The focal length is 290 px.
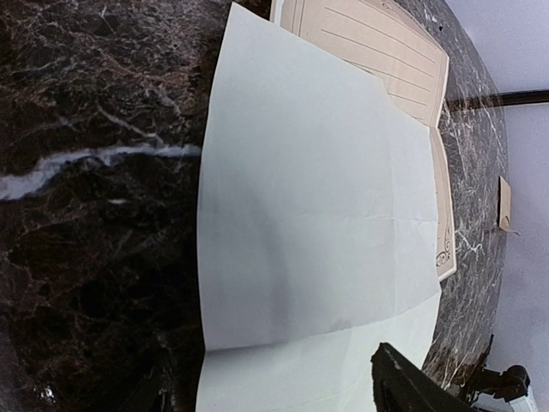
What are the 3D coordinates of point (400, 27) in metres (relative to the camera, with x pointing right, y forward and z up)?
(0.087, 0.155, 0.118)

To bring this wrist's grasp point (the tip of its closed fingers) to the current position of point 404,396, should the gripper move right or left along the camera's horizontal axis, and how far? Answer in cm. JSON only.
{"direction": "right", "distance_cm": 3.7}

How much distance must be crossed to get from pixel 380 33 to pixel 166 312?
0.18m

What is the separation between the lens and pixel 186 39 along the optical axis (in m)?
0.10

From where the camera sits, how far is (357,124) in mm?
147

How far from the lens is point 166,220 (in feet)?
0.32

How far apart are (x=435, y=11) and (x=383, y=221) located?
31.5 cm

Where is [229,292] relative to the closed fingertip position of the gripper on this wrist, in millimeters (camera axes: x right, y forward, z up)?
(-16, 11, 23)

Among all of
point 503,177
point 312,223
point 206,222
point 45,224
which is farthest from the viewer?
point 503,177

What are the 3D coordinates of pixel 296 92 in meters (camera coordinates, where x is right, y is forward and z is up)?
(0.013, 0.123, 0.051)

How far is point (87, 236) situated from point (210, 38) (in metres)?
0.09

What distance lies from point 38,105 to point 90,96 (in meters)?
0.02

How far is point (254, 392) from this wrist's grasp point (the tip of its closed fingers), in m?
0.03

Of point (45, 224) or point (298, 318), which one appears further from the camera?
point (298, 318)

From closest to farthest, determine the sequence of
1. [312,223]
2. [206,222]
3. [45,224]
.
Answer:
[45,224], [206,222], [312,223]

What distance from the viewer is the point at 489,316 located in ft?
1.74

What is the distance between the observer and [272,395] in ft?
0.36

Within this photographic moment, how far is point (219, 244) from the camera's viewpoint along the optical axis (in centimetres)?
10.4

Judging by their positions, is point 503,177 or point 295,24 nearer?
point 295,24

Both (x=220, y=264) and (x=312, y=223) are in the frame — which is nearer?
(x=220, y=264)

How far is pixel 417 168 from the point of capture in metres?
0.19

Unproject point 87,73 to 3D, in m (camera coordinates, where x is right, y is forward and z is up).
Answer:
(-0.060, 0.078, 0.044)

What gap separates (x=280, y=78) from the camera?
0.12 metres

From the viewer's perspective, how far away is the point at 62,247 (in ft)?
0.25

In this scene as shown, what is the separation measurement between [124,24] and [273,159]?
0.08 metres

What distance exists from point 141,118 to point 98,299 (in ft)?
0.21

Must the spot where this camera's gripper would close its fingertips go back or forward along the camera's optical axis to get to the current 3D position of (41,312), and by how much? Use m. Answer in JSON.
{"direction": "back", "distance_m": 0.021}
